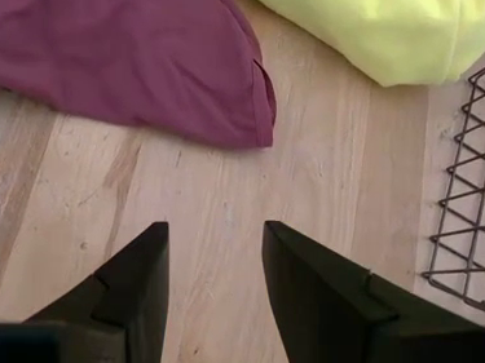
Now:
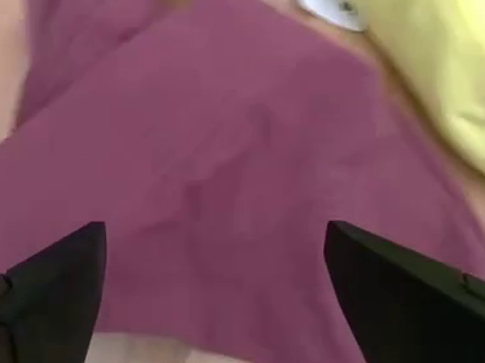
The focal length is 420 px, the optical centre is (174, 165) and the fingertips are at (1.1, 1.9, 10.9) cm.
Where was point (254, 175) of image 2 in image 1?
out of view
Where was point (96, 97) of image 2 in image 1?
out of view
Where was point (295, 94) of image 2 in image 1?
out of view
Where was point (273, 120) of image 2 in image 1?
out of view
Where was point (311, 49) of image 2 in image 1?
out of view
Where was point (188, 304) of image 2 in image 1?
[49, 74]
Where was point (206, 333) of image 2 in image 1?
[65, 98]
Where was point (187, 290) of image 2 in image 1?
[47, 64]
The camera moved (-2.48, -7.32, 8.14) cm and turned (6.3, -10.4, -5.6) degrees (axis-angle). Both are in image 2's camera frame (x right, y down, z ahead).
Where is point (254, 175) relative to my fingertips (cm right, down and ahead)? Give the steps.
Same point in image 1: out of view, so can't triangulate
Depth by eye ≈ 14.3 cm
Right of the camera = (x - centre x) × depth / focal length = (254 - 174) × 14.3 / 420 = 2.7 cm
Down from the camera = (y - centre y) × depth / focal length = (175 - 165) × 14.3 / 420 = 0.3 cm
From the fingertips = (right, down, depth) - fingertips = (2.7, 0.3, 14.3) - (1.1, 1.9, 10.9) = (1.6, -1.6, 3.4) cm
Between the fingers? no
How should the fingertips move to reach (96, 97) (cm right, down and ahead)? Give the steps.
Same point in image 1: out of view, so can't triangulate
Depth by eye ≈ 14.1 cm
Right of the camera = (x - centre x) × depth / focal length = (96 - 174) × 14.1 / 420 = -2.6 cm
Down from the camera = (y - centre y) × depth / focal length = (97 - 165) × 14.1 / 420 = -2.3 cm
From the fingertips = (right, down, depth) - fingertips = (-2.6, -2.3, 14.1) - (1.1, 1.9, 10.9) = (-3.7, -4.2, 3.2) cm
Between the fingers? no
